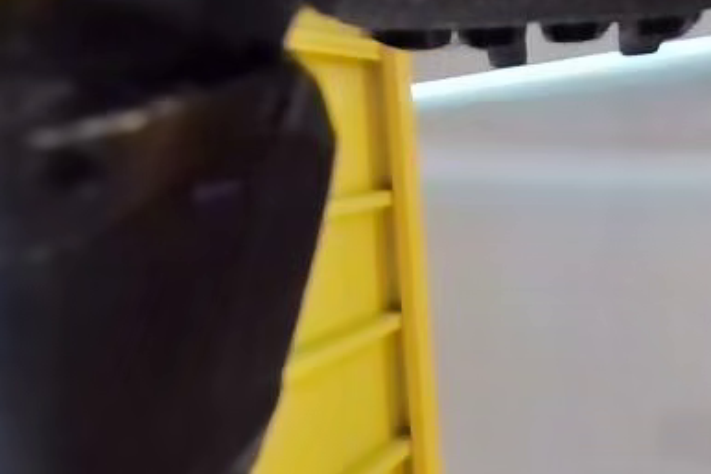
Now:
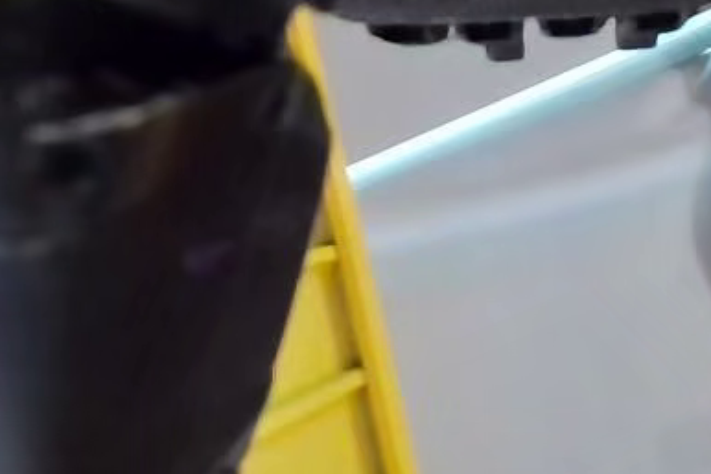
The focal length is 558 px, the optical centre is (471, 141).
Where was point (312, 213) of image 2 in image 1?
on the gripper
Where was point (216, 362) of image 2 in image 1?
on the gripper
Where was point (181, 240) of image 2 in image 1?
on the gripper
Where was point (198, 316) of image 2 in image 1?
on the gripper
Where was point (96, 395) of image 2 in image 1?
on the gripper
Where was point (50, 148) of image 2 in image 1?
on the gripper
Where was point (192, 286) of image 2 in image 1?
on the gripper
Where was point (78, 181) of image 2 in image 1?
on the gripper
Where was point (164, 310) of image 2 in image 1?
on the gripper
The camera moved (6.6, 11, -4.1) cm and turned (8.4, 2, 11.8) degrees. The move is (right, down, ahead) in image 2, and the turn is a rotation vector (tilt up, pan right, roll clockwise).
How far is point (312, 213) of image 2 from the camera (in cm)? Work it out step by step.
Same point in image 1: it moves with the camera, so can't triangulate
Estimated depth ≈ 7.3 cm
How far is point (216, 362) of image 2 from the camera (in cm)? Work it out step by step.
Same point in image 1: it moves with the camera, so can't triangulate
Estimated depth ≈ 6.2 cm
